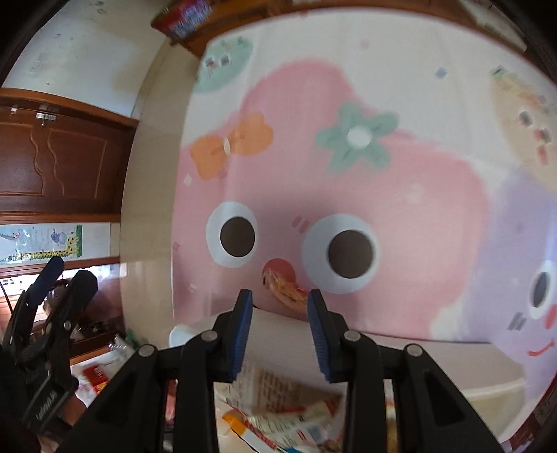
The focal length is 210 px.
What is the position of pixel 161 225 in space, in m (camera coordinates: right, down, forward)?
(-0.756, -0.094, 1.213)

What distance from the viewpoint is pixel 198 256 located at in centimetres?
23.7

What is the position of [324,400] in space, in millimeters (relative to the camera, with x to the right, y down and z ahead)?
(38, 135, 139)

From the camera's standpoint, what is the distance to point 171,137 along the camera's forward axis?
116.5 cm

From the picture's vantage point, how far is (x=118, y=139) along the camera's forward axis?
1343 mm

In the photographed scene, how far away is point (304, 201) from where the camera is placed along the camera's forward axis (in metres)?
0.19

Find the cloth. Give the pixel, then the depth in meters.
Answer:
(383,181), 0.159 meters

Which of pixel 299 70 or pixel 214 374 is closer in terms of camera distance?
pixel 214 374

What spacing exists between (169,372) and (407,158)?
0.700 feet

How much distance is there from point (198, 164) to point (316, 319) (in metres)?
0.22

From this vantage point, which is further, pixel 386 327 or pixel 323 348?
pixel 386 327

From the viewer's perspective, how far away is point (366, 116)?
159 millimetres

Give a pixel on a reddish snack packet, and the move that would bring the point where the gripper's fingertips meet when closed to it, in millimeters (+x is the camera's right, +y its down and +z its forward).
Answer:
[285, 289], offset (5, 10, 66)

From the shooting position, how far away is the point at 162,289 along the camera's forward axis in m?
1.26

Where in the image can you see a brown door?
(59,160)

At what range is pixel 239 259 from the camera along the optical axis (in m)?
0.21

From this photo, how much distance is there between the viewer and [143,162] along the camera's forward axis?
1.29m

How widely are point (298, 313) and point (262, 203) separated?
0.11 metres

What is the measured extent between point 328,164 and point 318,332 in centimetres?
14.1

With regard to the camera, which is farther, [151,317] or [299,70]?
[151,317]
